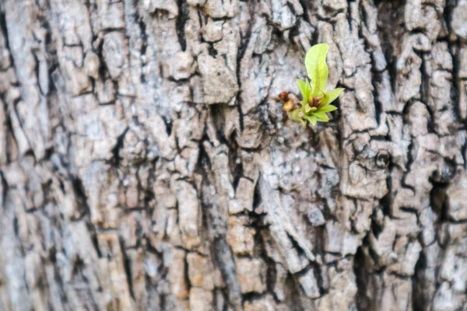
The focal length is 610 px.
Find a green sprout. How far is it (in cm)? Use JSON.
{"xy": [314, 89], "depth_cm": 30.2}
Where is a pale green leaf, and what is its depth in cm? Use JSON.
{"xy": [317, 67], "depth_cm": 29.9}
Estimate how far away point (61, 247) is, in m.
0.364
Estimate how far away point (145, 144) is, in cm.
33.1
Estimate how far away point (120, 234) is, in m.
0.346
